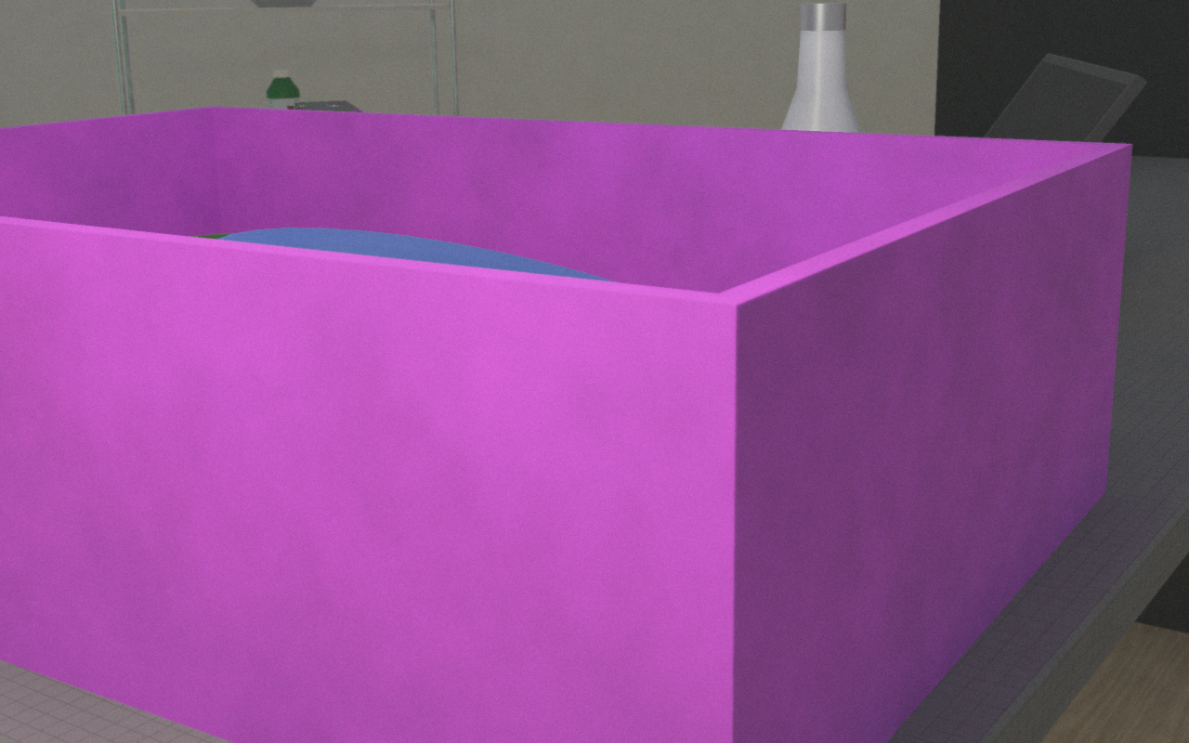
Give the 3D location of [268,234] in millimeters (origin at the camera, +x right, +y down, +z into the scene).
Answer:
(-143, -60, 645)

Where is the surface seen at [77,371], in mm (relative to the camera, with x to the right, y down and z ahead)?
(-174, 0, 497)

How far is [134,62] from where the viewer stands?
4.306 m

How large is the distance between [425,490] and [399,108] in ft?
11.585

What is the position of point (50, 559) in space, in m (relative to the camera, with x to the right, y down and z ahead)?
(-0.196, 0.068, 0.529)

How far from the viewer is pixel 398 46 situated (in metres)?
3.807

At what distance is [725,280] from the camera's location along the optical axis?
800 millimetres

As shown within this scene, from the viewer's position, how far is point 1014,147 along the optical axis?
0.700 metres

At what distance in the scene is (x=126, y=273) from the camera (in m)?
0.472

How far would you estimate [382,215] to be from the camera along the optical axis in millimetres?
922

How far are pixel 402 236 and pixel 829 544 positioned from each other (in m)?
0.343

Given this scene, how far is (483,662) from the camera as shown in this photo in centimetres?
42.6

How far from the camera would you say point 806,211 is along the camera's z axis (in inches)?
30.13

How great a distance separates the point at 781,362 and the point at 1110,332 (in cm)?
36.5

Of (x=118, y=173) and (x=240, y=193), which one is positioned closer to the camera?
(x=118, y=173)

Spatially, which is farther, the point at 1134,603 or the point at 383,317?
the point at 1134,603

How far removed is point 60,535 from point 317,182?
45.9 centimetres

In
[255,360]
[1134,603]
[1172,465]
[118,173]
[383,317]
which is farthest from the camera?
[118,173]

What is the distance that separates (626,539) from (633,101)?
3180 mm

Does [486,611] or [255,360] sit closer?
[486,611]

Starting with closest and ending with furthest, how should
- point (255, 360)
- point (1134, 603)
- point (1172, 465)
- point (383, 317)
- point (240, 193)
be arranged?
point (383, 317) → point (255, 360) → point (1134, 603) → point (1172, 465) → point (240, 193)

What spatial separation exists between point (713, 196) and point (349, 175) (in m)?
0.259

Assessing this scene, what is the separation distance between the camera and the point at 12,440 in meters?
0.525
